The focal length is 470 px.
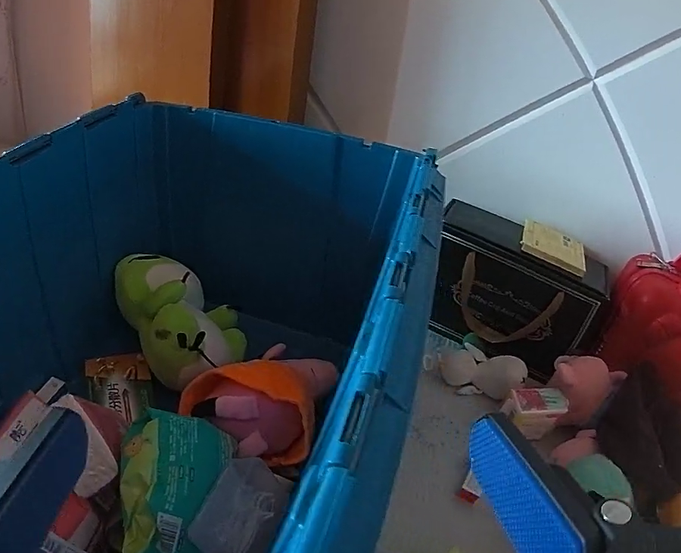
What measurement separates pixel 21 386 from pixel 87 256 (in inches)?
7.02

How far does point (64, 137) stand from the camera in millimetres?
423

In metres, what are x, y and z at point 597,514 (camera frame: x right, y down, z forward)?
(0.052, 0.046, 0.073)

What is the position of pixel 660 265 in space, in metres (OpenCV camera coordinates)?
(0.463, -0.016, 0.554)

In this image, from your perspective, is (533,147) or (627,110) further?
(533,147)

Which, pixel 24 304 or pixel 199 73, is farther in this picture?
pixel 199 73

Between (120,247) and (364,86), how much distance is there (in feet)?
1.492

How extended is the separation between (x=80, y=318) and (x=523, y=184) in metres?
0.665

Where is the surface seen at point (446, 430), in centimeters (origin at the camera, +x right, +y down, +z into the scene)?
(14.2, 19.9, 57.7)

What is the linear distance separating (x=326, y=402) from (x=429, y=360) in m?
0.222

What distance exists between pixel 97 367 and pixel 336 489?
0.472 metres

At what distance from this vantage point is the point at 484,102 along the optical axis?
65.0cm

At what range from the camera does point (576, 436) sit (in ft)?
1.759

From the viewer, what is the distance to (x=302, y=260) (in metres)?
0.620

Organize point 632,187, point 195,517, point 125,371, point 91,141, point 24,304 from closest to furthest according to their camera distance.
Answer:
point 195,517
point 24,304
point 91,141
point 125,371
point 632,187

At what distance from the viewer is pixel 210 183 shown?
23.47 inches

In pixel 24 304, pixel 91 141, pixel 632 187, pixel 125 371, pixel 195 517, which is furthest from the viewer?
pixel 632 187

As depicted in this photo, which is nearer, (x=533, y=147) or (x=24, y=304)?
(x=24, y=304)

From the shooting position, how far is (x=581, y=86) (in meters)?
0.574

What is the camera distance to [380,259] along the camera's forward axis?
596 millimetres

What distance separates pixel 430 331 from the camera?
2.394 feet

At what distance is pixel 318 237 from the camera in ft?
1.965

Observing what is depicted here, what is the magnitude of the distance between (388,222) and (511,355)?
0.947 ft
